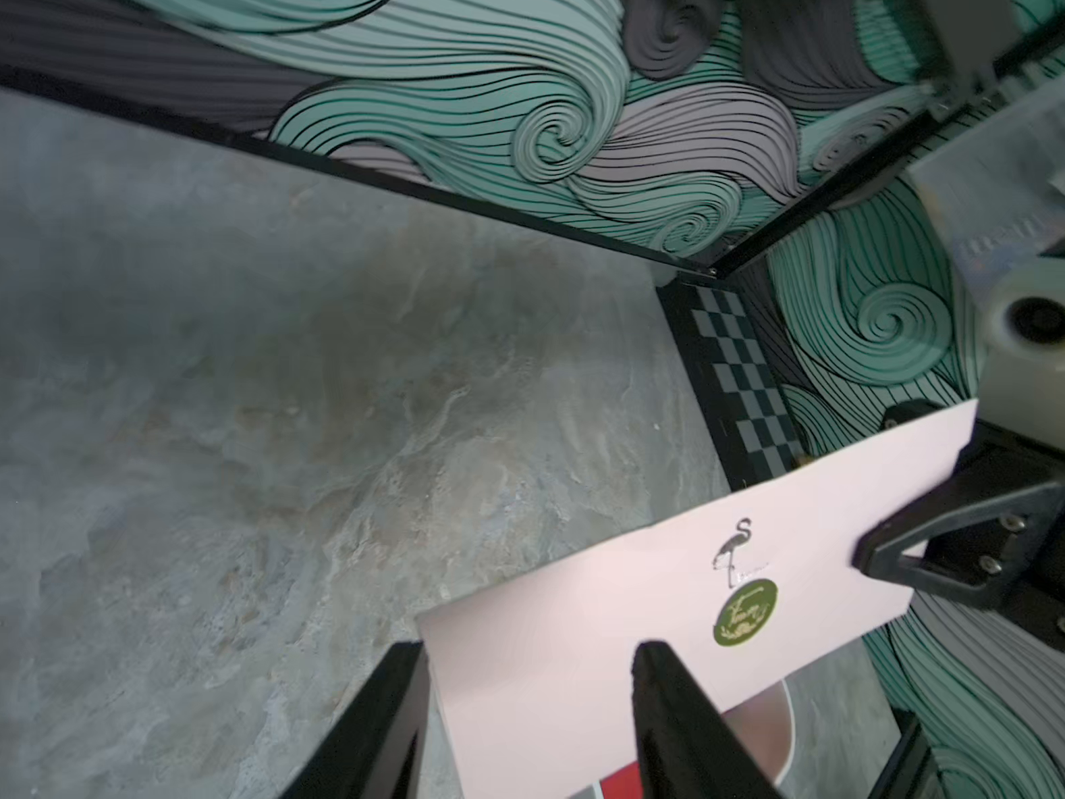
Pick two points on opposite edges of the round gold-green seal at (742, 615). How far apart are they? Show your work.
Physical span ≈ 3.1 cm
Edge pixels: (717, 643), (773, 582)
Apparent span = √((773 - 717)² + (643 - 582)²) = 83 px
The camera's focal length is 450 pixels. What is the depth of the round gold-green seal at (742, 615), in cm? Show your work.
Depth = focal length · physical span / apparent span = 450 · 3.1 / 83 = 16.8 cm
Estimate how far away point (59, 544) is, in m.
0.234
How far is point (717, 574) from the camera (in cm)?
16.2
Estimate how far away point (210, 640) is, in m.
0.254
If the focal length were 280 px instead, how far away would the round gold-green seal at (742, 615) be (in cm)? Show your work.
Depth = focal length · physical span / apparent span = 280 · 3.1 / 83 = 10.5 cm
